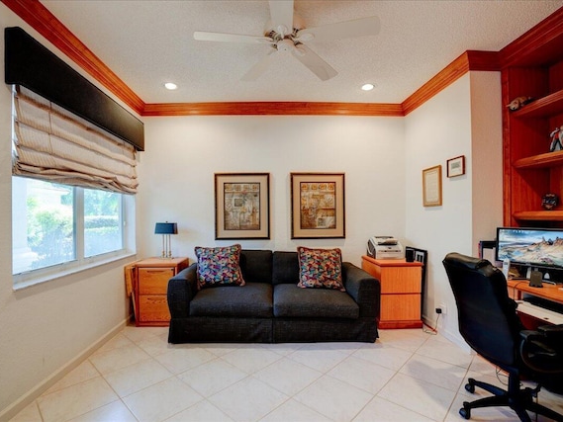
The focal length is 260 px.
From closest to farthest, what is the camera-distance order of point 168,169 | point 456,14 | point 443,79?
point 456,14 → point 443,79 → point 168,169

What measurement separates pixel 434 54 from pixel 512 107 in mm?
823

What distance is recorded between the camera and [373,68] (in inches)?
104

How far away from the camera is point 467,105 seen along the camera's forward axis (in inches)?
99.2

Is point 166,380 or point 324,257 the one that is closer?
point 166,380

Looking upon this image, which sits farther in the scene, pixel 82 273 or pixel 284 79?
pixel 284 79

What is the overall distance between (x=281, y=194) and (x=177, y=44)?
1973mm

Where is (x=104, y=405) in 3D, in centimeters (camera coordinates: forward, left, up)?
(171, 120, -132)

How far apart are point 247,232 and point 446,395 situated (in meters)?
2.45

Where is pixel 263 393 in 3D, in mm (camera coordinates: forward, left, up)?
(1864, 133, -1314)

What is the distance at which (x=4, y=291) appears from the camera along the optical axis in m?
1.56

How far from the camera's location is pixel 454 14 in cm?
196

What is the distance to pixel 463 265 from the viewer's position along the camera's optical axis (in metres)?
1.64

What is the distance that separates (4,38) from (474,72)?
367cm

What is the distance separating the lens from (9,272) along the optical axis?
1.60 metres

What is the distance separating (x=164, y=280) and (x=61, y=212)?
124 cm

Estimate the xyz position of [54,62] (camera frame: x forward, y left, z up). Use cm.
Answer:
(190, 172, 113)

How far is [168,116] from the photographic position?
3.39m

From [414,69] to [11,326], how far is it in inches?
154

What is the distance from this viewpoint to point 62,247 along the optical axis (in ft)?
7.14

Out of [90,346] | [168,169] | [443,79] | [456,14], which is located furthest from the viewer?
[168,169]

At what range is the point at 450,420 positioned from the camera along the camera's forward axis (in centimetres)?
168

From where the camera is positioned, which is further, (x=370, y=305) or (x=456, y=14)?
(x=370, y=305)
